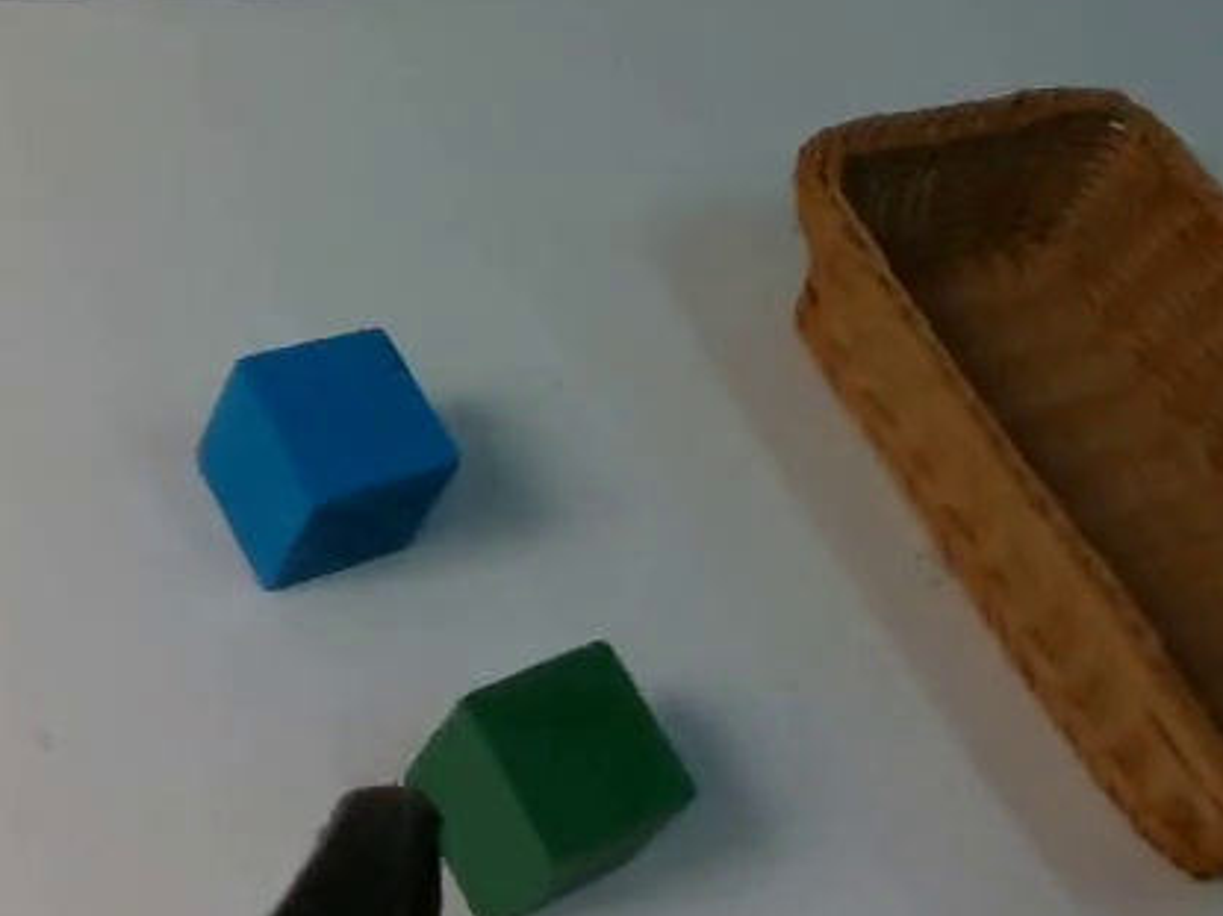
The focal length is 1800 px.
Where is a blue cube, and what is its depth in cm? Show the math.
Pixel: (325, 458)
Endpoints: (221, 507), (426, 396)
Span in pixels = sqrt((426 - 221)**2 + (507 - 396)**2) = 233 px
Physical span ~ 6.9 cm
Depth = focal length * physical span / span in pixels = 1800 * 6.9 / 233 = 53.3 cm
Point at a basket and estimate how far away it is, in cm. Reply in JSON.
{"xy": [1106, 452], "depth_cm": 68.6}
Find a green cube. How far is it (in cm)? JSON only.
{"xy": [552, 781], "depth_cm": 46.0}
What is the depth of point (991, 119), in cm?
68.6
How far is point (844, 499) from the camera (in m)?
0.63
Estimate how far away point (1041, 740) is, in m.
0.59
